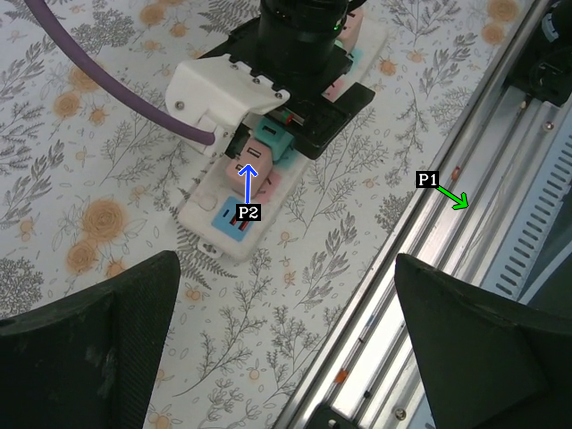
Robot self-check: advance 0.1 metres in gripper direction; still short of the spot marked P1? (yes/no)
Yes.

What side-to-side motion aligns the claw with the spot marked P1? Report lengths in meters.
About 0.194 metres to the right, I think.

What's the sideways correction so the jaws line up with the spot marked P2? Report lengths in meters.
0.032 metres to the left.

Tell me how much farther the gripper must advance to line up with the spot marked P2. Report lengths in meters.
Around 0.142 metres to go.

